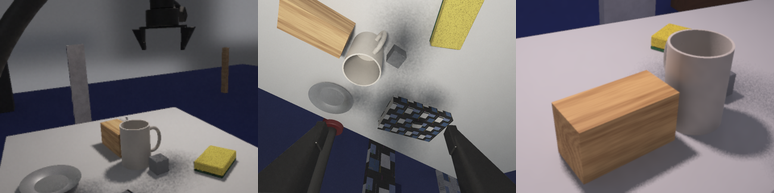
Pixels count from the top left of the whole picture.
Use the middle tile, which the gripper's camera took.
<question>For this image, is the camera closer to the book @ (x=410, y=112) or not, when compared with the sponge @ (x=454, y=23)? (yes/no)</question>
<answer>No</answer>
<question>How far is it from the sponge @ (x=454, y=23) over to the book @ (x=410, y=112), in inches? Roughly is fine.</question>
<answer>11 in</answer>
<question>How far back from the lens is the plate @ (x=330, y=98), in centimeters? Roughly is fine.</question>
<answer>52 cm</answer>
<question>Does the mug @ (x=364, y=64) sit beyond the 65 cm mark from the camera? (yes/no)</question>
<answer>No</answer>
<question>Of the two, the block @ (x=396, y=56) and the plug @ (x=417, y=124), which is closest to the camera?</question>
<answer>The block</answer>
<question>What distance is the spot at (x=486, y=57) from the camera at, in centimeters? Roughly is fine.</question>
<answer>41 cm</answer>
